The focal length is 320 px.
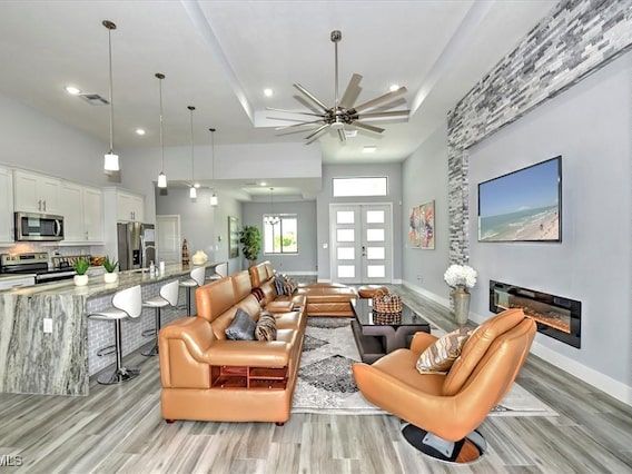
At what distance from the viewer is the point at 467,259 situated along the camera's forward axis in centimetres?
519

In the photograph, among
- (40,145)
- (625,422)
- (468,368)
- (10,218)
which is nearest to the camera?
(468,368)

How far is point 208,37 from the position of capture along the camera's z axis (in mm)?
3424

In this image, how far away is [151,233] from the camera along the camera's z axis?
6990 millimetres

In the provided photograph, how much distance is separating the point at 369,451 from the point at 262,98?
5094 millimetres

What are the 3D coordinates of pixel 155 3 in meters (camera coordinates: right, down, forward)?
(-1.43, -2.06, 2.73)

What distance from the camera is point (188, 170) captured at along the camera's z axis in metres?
6.85

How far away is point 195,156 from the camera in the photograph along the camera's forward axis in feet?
22.4

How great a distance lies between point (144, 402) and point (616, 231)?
4264mm

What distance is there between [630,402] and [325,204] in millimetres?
7328

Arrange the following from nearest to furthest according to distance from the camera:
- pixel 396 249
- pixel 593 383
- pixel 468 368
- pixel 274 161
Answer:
pixel 468 368 → pixel 593 383 → pixel 274 161 → pixel 396 249

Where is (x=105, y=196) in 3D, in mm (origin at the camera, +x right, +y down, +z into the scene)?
(-4152, -798, 6019)

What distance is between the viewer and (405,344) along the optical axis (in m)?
3.54

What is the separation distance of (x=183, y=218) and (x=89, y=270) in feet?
9.99

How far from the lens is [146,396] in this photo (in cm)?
278

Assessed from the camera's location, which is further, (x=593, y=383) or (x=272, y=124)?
(x=272, y=124)

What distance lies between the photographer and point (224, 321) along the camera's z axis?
2.79 meters

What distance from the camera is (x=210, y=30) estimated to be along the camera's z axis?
3.48m

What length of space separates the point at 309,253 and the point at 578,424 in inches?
385

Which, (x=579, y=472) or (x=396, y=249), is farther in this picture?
(x=396, y=249)

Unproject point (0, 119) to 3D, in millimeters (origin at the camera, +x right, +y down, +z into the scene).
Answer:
(-4573, -1700, 4365)

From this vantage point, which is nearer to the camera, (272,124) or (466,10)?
(466,10)

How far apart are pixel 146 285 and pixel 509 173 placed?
480 centimetres
